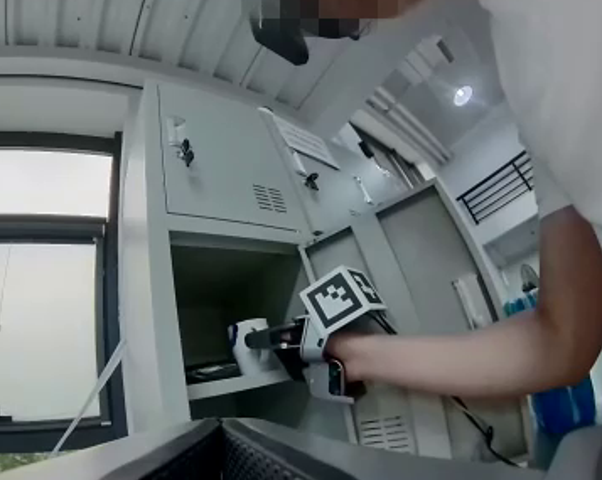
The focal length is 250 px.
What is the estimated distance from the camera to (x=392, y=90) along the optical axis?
15.760 feet

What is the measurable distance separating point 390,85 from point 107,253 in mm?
5436

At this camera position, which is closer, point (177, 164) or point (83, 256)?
point (177, 164)

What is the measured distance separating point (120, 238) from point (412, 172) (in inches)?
263.18

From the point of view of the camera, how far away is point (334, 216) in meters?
0.625

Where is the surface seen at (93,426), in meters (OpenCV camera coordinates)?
(-0.625, 0.587, 0.478)

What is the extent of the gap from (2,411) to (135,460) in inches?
40.09

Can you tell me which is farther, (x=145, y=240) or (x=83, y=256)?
(x=83, y=256)

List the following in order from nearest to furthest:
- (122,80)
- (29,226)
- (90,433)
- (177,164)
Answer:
1. (177,164)
2. (90,433)
3. (29,226)
4. (122,80)

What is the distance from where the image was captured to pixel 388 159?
5.913 meters

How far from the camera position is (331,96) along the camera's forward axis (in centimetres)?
190.4

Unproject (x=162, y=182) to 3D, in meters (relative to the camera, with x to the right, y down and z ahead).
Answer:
(-0.209, -0.099, 0.365)

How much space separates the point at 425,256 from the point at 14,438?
3.875ft

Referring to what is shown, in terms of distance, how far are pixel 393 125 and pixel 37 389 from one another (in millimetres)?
6513

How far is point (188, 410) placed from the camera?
0.209m

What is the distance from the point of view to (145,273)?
0.287 metres

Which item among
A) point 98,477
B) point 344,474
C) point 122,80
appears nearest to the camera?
point 98,477

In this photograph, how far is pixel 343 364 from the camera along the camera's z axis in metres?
0.307

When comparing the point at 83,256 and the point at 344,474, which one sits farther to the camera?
the point at 83,256

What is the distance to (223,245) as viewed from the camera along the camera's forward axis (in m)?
0.397

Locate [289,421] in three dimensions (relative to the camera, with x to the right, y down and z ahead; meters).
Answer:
(-0.002, 0.356, 0.432)

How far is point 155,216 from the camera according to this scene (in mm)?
322

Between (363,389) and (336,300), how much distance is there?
136mm
